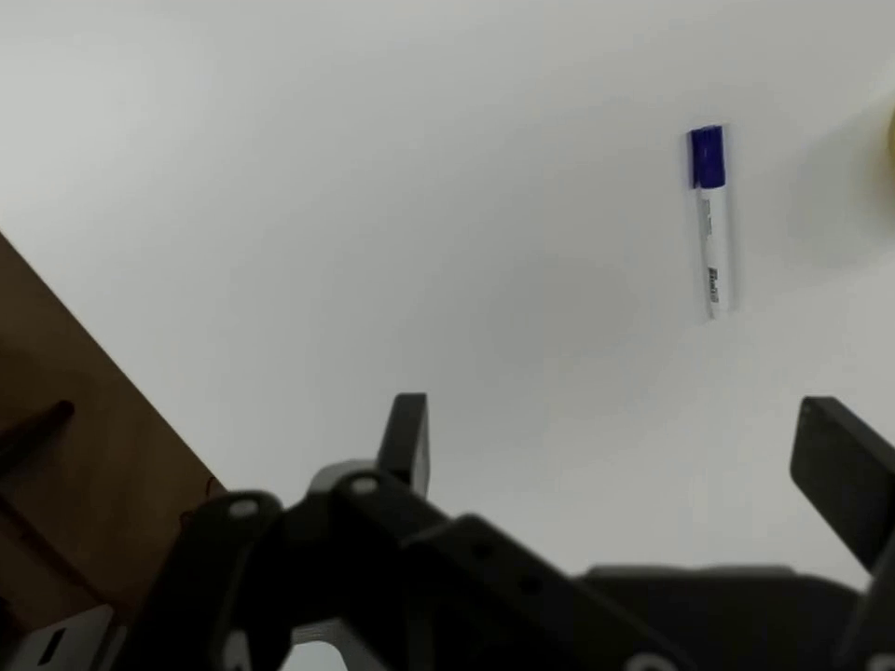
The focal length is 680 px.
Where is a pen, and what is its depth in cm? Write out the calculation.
Position in the image: (712, 222)
Edges: (704, 126), (719, 313)
Size in pixels = √((719 − 704)² + (313 − 126)²) = 188 px
Physical size ≈ 12.8 cm
Distance = focal length × physical size / size in pixels = 680 × 12.8 / 188 = 46.3 cm
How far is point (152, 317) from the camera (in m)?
0.49
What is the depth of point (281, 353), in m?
0.51
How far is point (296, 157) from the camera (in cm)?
44.6
